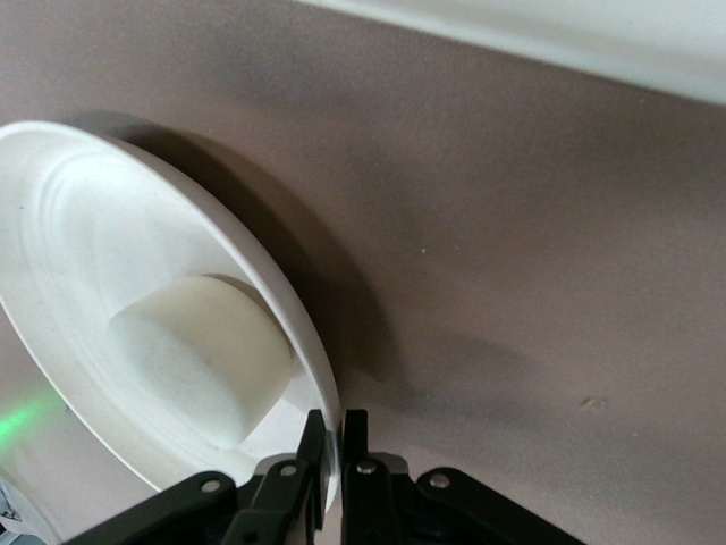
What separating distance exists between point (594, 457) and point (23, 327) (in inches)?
10.58

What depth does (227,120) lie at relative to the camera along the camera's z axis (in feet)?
0.46

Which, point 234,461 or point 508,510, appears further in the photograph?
point 234,461

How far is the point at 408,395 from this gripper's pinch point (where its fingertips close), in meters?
0.03

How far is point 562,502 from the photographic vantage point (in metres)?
0.15

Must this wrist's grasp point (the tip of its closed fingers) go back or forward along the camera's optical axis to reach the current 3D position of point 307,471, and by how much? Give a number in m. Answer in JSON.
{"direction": "back", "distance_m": 0.046}

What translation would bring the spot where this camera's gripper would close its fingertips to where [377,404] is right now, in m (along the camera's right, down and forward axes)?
(0.015, -0.009, 0.006)

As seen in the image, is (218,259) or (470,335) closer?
(470,335)

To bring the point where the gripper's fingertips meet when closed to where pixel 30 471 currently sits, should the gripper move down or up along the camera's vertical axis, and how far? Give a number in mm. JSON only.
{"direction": "down", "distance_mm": 175}

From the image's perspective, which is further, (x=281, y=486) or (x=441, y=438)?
(x=441, y=438)

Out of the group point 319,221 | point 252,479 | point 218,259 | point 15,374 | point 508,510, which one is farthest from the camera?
point 15,374

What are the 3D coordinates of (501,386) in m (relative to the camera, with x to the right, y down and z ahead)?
(0.043, 0.035, 0.138)

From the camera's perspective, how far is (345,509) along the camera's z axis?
9.5 cm

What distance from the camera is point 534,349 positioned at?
0.415 feet

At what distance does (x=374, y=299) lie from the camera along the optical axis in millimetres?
146

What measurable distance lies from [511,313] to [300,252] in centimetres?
7.2

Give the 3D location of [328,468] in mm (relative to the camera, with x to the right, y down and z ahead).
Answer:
(-12, 64, 145)

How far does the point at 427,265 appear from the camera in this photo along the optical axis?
0.429ft

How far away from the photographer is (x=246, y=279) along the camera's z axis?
166 mm

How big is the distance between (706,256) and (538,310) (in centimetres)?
4.0

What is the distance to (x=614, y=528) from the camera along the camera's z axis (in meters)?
0.14

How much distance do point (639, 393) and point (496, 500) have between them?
51 mm

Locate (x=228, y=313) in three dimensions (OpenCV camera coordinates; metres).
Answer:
(-0.050, 0.014, 0.159)

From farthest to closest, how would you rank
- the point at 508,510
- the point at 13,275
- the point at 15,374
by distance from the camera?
the point at 15,374 > the point at 13,275 > the point at 508,510

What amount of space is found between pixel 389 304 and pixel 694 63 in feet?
0.32

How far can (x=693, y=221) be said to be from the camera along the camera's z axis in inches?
3.71
